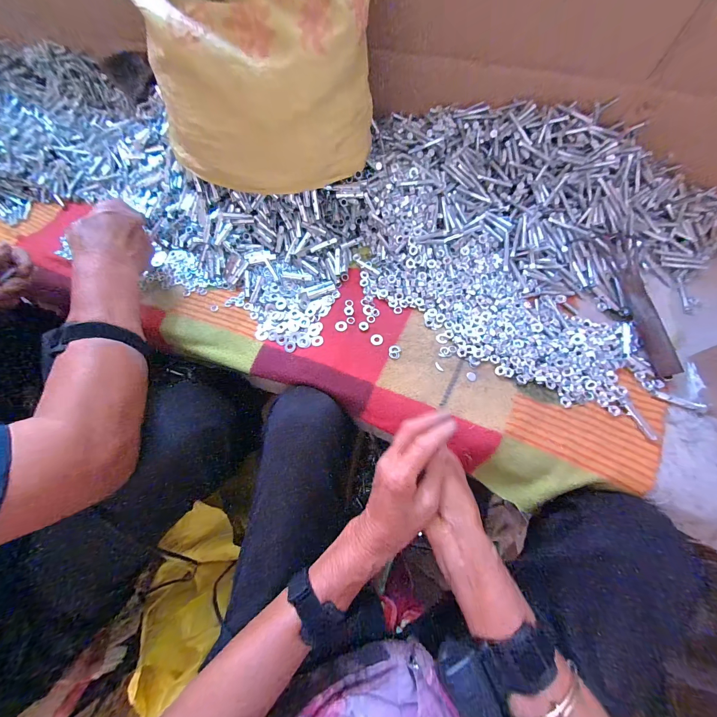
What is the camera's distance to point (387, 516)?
281 mm

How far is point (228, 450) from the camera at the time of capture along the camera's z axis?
0.57 meters

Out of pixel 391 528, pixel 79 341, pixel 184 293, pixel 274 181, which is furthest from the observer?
pixel 184 293

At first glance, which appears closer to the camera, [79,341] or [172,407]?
[79,341]

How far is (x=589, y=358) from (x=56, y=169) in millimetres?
957

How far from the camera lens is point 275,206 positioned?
18.79 inches

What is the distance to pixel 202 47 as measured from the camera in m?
0.34

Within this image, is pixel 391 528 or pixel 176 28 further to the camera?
pixel 176 28

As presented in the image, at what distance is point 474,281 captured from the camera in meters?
0.44

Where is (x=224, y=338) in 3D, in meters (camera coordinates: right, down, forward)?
(-0.200, -0.029, 0.454)

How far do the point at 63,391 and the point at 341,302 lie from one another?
0.33m

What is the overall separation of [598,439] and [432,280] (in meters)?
0.29

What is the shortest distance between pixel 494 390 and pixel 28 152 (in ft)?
3.00

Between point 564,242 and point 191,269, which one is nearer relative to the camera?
point 564,242

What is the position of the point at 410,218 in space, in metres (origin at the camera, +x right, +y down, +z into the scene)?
(0.076, -0.205, 0.443)

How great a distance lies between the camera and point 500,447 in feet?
1.26

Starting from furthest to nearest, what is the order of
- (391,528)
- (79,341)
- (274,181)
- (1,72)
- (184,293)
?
(1,72) > (184,293) > (274,181) > (79,341) > (391,528)

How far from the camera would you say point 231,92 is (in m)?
0.37

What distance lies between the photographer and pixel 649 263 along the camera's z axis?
17.77 inches

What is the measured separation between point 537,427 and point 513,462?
53 millimetres

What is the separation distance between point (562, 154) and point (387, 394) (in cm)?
44.6

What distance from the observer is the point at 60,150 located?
566 mm

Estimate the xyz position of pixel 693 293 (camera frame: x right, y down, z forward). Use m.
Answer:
(0.481, -0.093, 0.436)
